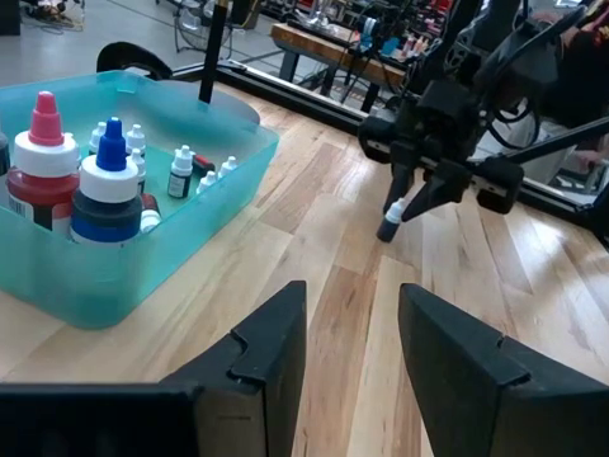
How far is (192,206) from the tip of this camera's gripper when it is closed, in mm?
204

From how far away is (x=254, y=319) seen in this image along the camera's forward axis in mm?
81

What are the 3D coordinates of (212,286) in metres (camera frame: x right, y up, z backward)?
(-0.070, -0.044, -0.315)

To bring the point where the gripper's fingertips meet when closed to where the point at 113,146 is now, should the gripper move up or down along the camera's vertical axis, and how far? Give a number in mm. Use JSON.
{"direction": "up", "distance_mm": 61}

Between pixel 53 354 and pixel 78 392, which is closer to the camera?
pixel 78 392

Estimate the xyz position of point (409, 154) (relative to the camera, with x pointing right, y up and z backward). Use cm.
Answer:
(11.0, 7.8, -42.7)

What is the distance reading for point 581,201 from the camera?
0.767 metres

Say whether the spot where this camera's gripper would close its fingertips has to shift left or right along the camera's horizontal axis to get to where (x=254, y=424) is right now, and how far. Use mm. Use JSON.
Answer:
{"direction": "left", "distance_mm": 21}

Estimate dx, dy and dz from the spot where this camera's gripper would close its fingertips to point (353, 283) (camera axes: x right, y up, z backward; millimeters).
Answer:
(30, -30, -262)

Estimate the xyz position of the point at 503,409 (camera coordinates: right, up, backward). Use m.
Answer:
(0.029, -0.026, -0.058)

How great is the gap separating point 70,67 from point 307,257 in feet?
9.665

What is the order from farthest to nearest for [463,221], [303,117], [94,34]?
[94,34] > [303,117] > [463,221]

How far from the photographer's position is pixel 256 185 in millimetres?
417

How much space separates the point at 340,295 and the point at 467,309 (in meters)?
0.136

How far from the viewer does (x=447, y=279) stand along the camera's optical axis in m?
0.425

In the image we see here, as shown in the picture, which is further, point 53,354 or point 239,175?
point 239,175

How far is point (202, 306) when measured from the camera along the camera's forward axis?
0.968 ft

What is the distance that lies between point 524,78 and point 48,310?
1.391 ft

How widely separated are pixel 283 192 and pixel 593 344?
0.366 metres

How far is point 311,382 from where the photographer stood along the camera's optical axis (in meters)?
0.268

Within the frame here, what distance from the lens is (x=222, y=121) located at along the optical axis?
1.465 ft

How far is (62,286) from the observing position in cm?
23.8

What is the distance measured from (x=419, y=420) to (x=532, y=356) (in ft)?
0.753

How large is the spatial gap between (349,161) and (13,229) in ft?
1.545

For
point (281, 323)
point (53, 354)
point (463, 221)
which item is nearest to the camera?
point (281, 323)

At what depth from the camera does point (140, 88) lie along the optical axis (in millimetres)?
455

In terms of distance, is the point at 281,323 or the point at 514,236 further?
the point at 514,236
